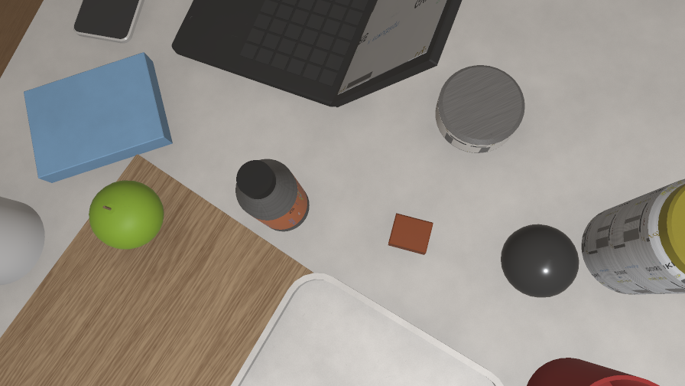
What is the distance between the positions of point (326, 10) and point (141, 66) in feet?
0.701

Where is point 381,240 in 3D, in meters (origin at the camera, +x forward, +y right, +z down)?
(0.498, 0.040, 0.048)

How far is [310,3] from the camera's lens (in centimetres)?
54.7

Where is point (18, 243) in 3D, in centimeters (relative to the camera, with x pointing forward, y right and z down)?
(48.9, -32.5, 5.0)

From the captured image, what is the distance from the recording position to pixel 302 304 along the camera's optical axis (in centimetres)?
48.5

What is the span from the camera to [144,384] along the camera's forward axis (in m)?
0.484

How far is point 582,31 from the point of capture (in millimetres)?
528

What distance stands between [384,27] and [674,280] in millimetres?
321

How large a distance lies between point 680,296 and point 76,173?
62.8 cm

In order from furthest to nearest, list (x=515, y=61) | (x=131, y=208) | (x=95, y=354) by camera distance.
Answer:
(x=515, y=61), (x=95, y=354), (x=131, y=208)

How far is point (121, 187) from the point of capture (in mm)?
469

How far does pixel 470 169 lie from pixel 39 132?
46.3cm

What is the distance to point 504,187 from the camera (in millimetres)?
499

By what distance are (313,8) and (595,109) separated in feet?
1.053

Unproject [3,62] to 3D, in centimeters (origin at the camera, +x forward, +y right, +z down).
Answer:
(135.1, -93.9, -36.1)

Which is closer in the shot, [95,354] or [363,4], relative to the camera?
[95,354]

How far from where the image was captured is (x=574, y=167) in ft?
1.633

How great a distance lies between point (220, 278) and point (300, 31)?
280 millimetres

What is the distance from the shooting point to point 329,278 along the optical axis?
0.476 meters

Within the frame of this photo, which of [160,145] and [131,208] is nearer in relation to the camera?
[131,208]

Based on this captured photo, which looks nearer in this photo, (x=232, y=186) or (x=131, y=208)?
(x=131, y=208)

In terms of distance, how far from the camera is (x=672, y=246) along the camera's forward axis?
335 millimetres

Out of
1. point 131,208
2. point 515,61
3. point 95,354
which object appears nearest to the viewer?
point 131,208
